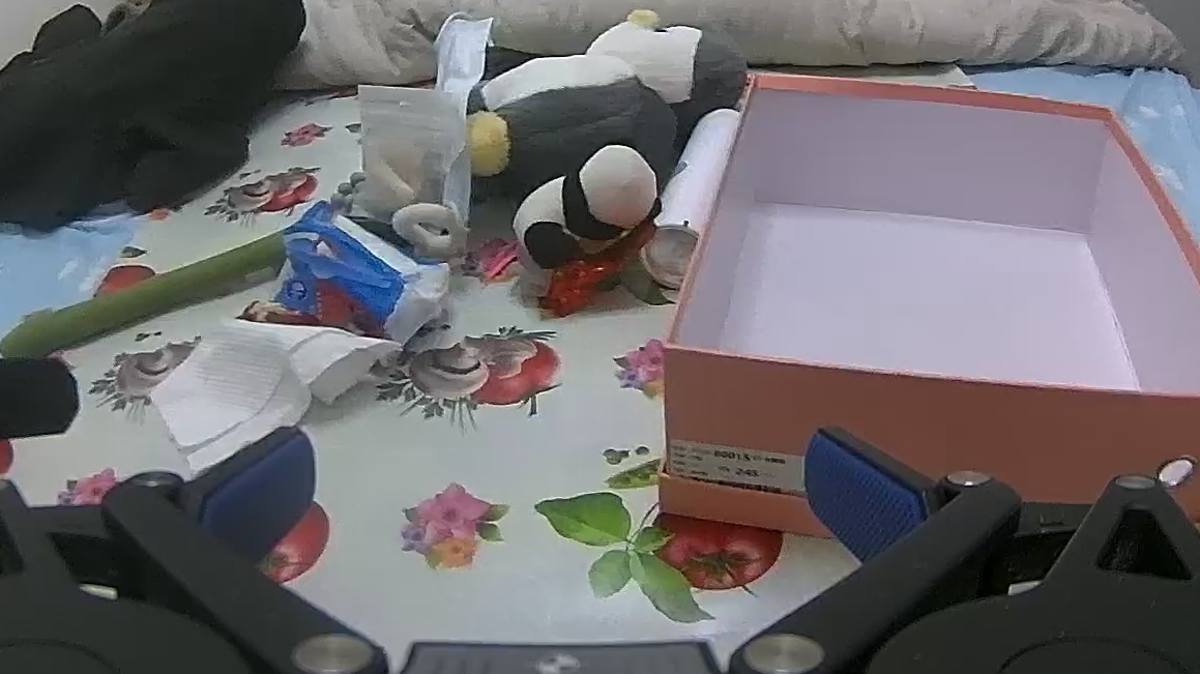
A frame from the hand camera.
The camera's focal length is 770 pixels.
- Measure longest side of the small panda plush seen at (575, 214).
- 11.1 cm
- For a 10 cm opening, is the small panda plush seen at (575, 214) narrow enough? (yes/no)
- yes
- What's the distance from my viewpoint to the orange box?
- 53.3 cm
